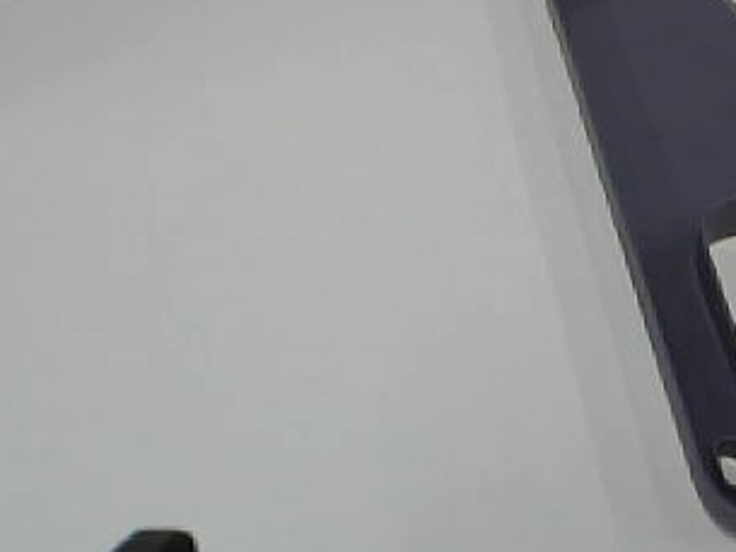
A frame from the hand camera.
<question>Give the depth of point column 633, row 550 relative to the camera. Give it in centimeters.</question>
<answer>The picture puts point column 633, row 550 at a depth of 39.5cm.</answer>
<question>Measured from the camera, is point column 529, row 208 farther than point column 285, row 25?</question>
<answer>no</answer>
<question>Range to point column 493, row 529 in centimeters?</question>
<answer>In camera coordinates, point column 493, row 529 has a depth of 41.0cm.</answer>
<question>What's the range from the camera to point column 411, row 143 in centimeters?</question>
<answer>Point column 411, row 143 appears at a camera distance of 55.1cm.</answer>
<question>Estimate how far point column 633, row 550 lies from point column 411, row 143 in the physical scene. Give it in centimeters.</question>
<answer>From point column 411, row 143 to point column 633, row 550 it is 23.1cm.</answer>
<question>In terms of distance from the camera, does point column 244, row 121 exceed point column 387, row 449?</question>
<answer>yes</answer>
